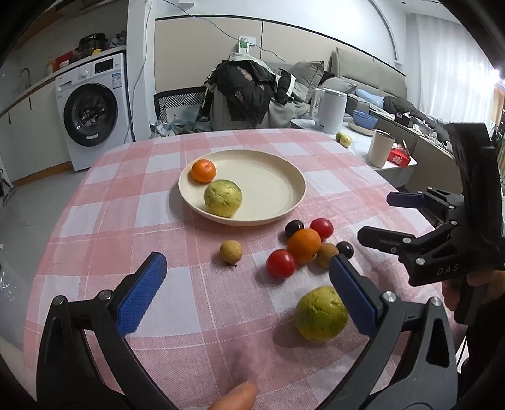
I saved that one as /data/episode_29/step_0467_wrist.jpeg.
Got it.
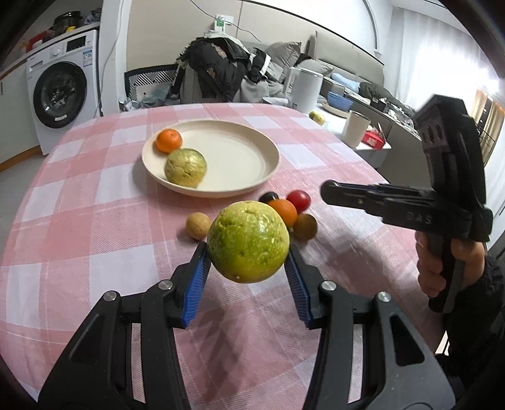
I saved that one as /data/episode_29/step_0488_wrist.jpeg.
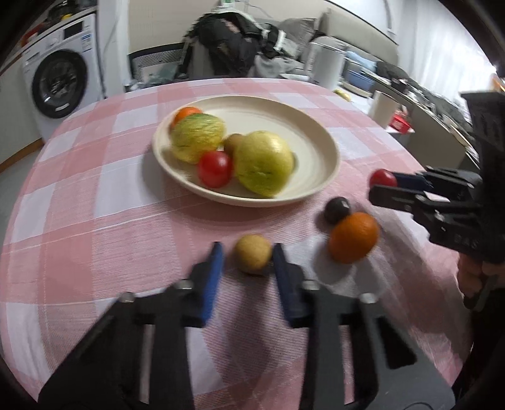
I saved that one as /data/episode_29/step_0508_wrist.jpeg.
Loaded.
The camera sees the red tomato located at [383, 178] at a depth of 6.0 inches.
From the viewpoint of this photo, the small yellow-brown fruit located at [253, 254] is 4.8 inches away.
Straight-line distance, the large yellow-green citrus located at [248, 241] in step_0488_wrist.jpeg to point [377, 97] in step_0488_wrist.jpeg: 105.8 inches.
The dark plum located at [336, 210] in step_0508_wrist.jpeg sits 6.9 inches from the camera.
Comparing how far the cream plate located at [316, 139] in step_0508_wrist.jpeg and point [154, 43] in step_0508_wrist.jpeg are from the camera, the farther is point [154, 43] in step_0508_wrist.jpeg.
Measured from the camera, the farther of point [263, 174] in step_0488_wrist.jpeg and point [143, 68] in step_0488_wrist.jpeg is point [143, 68] in step_0488_wrist.jpeg.
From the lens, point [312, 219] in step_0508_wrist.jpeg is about 7.3 inches away.
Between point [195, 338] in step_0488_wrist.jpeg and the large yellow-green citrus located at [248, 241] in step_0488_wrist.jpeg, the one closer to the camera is the large yellow-green citrus located at [248, 241] in step_0488_wrist.jpeg.
